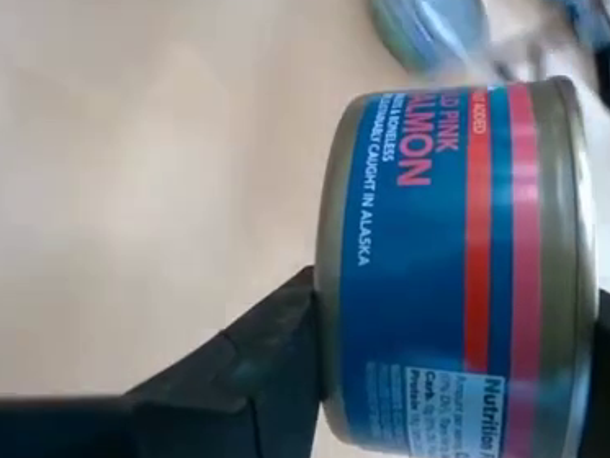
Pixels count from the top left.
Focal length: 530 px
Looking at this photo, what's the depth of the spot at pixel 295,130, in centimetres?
27.0
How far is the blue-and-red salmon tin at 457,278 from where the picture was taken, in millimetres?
79
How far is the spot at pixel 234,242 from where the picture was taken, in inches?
9.3
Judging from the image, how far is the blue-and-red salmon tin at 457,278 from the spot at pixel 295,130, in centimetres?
20.2
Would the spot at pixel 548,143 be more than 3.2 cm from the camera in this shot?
Yes
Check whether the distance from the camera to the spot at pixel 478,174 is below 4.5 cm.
No
